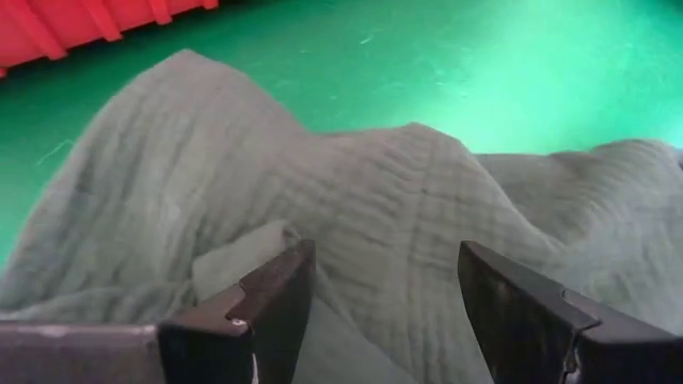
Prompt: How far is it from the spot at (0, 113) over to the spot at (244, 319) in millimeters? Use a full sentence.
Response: The segment joining the spot at (0, 113) and the spot at (244, 319) has a length of 257 millimeters.

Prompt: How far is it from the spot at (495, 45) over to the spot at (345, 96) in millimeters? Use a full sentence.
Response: The segment joining the spot at (495, 45) and the spot at (345, 96) has a length of 126 millimeters.

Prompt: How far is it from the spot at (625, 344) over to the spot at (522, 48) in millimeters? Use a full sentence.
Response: The segment joining the spot at (625, 344) and the spot at (522, 48) has a length of 266 millimeters.

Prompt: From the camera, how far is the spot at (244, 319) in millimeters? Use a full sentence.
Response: Looking through the camera, the spot at (244, 319) is about 60 millimeters away.

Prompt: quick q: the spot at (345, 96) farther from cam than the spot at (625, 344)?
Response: yep

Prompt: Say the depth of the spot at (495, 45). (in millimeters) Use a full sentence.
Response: The range from the camera to the spot at (495, 45) is 258 millimeters.

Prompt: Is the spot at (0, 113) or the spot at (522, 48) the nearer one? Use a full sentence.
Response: Of the spot at (0, 113) and the spot at (522, 48), the shallower in depth is the spot at (0, 113).

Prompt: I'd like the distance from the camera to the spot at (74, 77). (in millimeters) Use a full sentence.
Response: The image puts the spot at (74, 77) at a depth of 228 millimeters.

